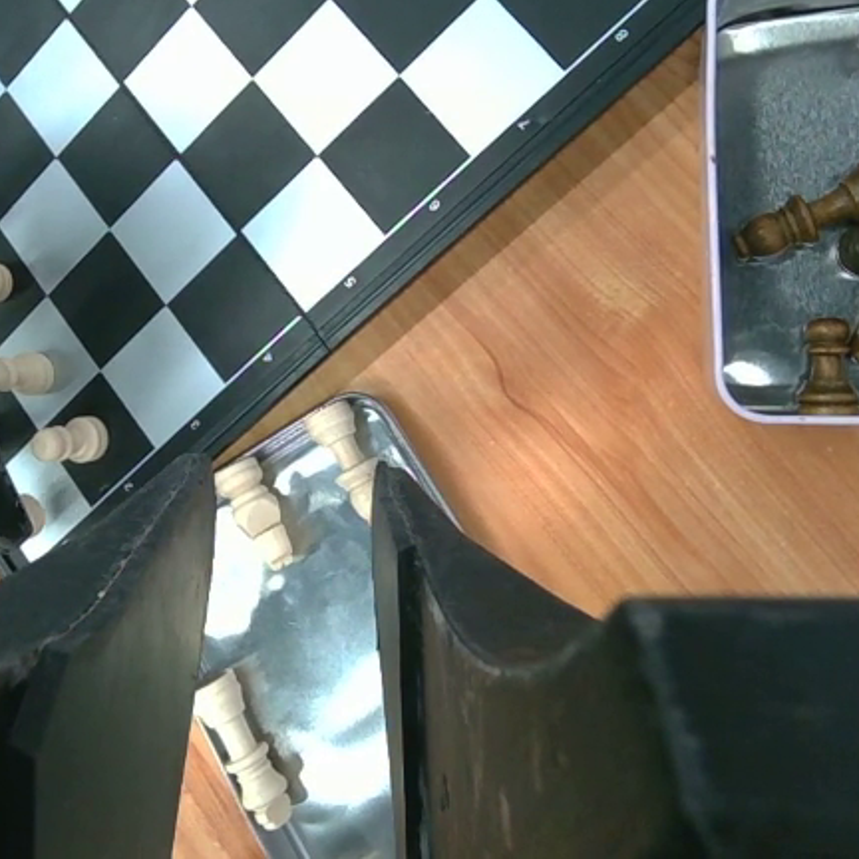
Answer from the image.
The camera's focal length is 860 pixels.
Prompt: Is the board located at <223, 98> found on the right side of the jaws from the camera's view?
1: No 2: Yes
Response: 1

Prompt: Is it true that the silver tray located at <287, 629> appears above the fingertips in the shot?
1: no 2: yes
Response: 1

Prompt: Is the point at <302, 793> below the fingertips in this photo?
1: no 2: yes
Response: 2

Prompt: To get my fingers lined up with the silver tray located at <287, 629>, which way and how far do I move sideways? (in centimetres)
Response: left: 0.7 centimeters

